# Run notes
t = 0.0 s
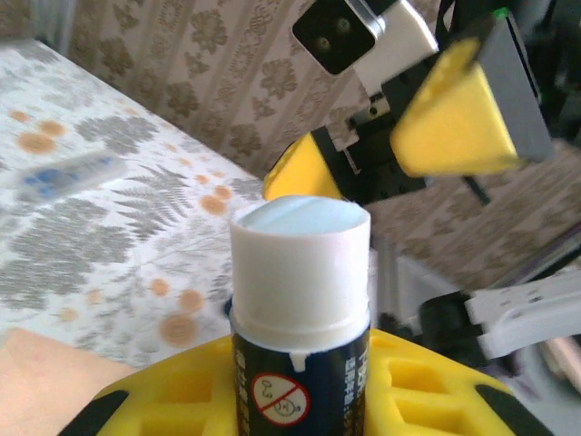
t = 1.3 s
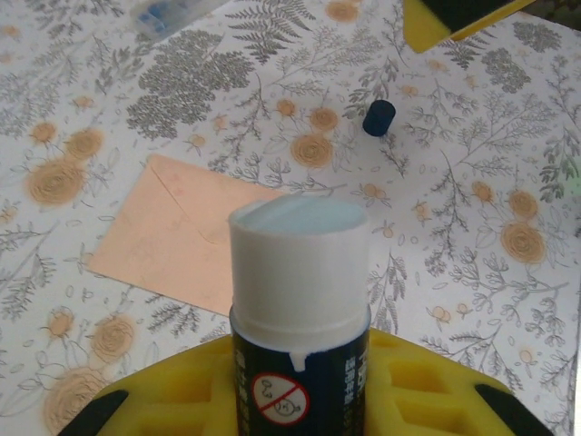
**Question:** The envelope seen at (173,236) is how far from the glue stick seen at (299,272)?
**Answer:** 0.247 meters

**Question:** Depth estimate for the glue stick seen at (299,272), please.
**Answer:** 0.049 meters

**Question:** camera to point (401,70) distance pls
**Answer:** 0.390 meters

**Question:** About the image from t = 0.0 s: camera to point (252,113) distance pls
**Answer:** 0.660 meters

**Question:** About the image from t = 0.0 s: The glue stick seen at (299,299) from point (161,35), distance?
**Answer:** 0.700 meters

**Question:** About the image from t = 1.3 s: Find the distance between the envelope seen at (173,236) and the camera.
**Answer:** 0.276 meters

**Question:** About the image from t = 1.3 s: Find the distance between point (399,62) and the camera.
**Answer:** 0.395 meters

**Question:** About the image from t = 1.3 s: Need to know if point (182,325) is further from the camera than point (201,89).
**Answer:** no

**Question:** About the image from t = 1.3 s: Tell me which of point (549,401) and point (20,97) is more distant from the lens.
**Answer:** point (20,97)

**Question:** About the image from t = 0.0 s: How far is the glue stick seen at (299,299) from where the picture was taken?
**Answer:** 0.049 meters

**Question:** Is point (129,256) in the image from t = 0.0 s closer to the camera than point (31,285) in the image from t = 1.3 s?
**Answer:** no

